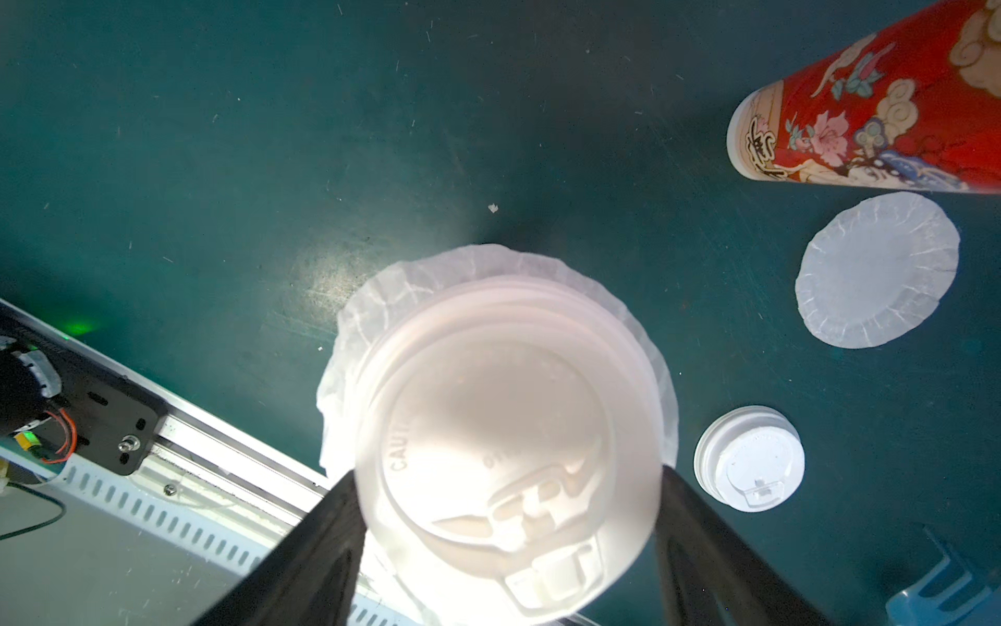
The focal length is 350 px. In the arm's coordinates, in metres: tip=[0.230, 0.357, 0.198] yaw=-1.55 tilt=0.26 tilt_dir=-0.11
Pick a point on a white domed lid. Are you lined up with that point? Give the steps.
White domed lid: pixel (487, 422)
Going straight down, the gripper lands at: (501, 499)
Error right in the picture ≈ -0.004 m
Error up in the picture ≈ 0.023 m
Picture right, in the arm's axes = (cos(yaw), sin(yaw)) = (cos(-1.55), sin(-1.55)) = (0.021, -1.000)
Picture up, in the arm's axes = (-sin(yaw), cos(yaw)) = (1.000, 0.021)
Move = error right × picture right + error up × picture up = -0.004 × (0.021, -1.000) + 0.023 × (1.000, 0.021) = (0.023, 0.004) m
Goal = tip + move = (0.230, 0.357) + (0.023, 0.004) = (0.253, 0.361) m
Distance to move = √(0.023² + 0.004²) = 0.023 m
Lined up (within 0.02 m)? 0.023 ≥ 0.02, so no
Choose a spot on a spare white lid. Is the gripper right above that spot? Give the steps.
Spare white lid: pixel (750, 458)
Going straight down, the gripper lands at: (501, 499)
Error right in the picture ≈ 0.222 m
Error up in the picture ≈ -0.117 m (as if seen from straight overhead; perspective puts the point's pixel above the landing spot)
Picture right, in the arm's axes = (cos(yaw), sin(yaw)) = (cos(-1.55), sin(-1.55)) = (0.021, -1.000)
Picture up, in the arm's axes = (-sin(yaw), cos(yaw)) = (1.000, 0.021)
Move = error right × picture right + error up × picture up = 0.222 × (0.021, -1.000) + (-0.117) × (1.000, 0.021) = (-0.112, -0.224) m
Goal = tip + move = (0.230, 0.357) + (-0.112, -0.224) = (0.118, 0.133) m
Distance to move = √((-0.112)² + (-0.224)²) = 0.250 m
Lined up (within 0.02 m)? 0.250 ≥ 0.02, so no
